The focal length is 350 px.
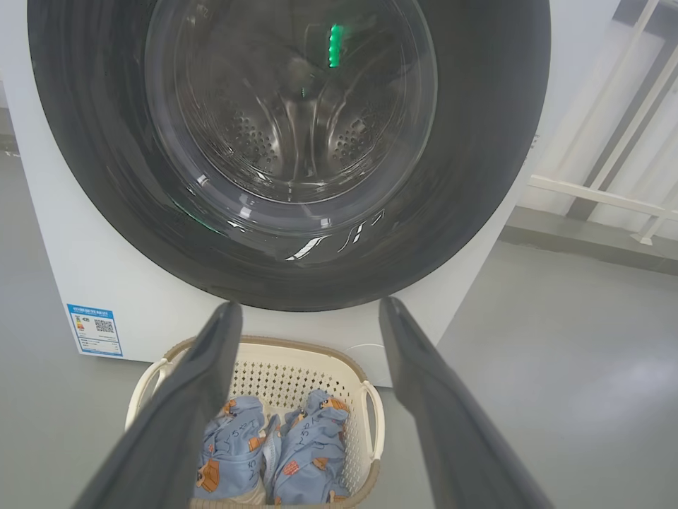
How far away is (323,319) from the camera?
535 mm

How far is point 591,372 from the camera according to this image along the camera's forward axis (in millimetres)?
857

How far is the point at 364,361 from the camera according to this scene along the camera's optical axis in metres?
0.596

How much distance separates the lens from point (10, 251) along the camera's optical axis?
740 millimetres

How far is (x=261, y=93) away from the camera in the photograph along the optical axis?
39.4 centimetres

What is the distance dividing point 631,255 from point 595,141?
0.502 m

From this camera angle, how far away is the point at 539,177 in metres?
1.429

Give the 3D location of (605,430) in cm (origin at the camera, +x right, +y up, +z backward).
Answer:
(55.5, -36.6, -71.4)

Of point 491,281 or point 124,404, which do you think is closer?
point 124,404

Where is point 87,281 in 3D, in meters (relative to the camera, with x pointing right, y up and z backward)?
(-0.355, -0.038, -0.469)

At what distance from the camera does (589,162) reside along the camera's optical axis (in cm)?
142.6

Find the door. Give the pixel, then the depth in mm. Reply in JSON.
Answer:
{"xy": [477, 177], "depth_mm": 380}

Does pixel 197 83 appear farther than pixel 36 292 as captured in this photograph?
No

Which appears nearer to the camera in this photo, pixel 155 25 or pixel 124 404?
pixel 155 25

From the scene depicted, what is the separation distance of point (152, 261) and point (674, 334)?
1488mm

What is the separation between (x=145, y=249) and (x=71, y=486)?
329mm

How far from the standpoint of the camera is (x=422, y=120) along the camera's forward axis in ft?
1.238

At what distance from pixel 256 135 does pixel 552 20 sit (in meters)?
0.326
